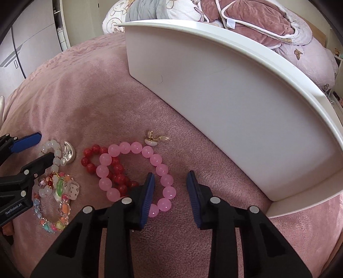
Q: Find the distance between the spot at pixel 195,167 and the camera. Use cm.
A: approx. 12.0 centimeters
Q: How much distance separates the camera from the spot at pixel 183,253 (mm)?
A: approx. 73 millimeters
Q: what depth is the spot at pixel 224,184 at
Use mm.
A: approx. 110 millimeters
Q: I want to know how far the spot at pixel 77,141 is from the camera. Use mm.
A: approx. 124 millimeters
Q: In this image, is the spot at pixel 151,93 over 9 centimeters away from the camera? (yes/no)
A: yes
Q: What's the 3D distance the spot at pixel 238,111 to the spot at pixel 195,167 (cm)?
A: approx. 6.4 centimeters
